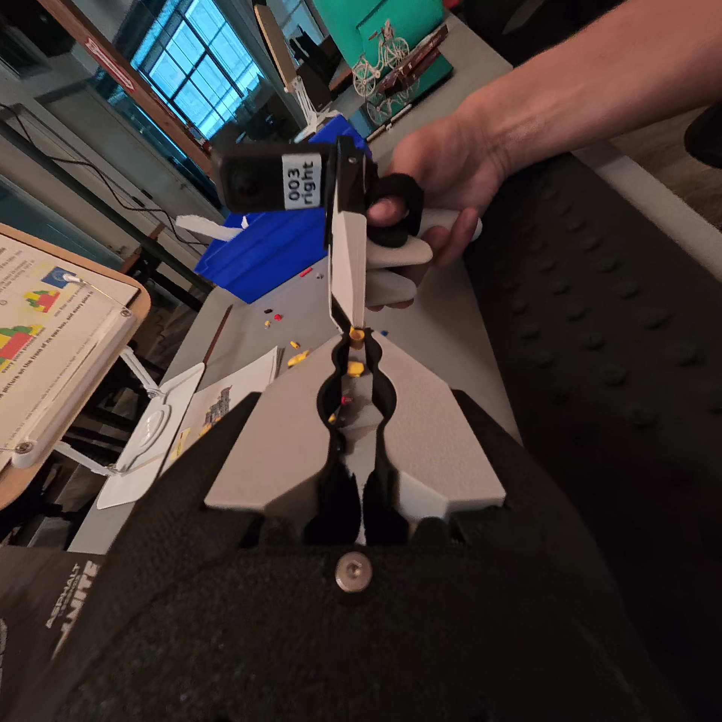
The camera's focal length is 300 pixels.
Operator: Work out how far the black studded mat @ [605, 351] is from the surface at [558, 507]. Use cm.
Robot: 11.9
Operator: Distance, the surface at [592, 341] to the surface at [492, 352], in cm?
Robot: 6.3
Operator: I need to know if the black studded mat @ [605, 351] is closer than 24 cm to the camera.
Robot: yes
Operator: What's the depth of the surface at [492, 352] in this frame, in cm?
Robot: 21.0
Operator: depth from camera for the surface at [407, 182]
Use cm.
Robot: 17.4
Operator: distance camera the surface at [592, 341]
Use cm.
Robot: 15.3
